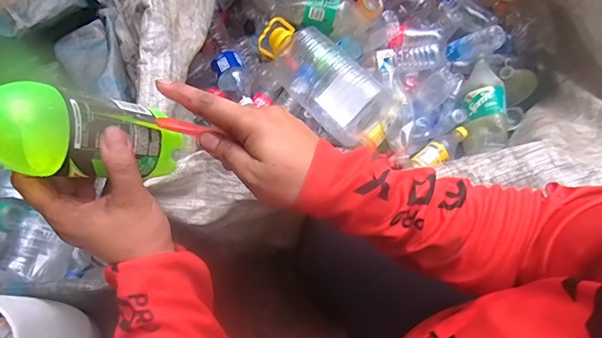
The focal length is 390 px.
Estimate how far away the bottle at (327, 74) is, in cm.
88.5
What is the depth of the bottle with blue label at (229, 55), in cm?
91.9
